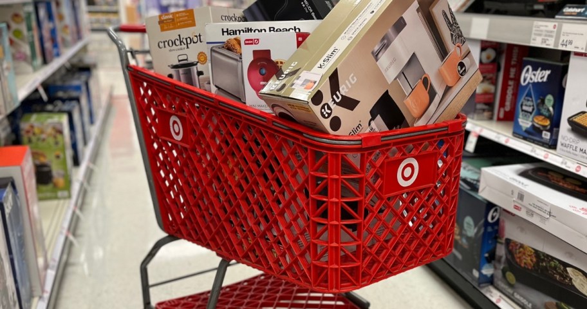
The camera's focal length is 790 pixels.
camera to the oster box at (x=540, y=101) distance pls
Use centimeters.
Roughly 277.5 cm from the viewpoint.
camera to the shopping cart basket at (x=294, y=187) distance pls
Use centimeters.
Roughly 206.1 cm from the viewpoint.
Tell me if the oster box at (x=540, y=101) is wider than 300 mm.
No.
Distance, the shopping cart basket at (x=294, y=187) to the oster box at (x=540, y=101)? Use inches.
It comes to 45.4 in.
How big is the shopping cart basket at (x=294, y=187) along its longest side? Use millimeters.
Maybe 892 mm.
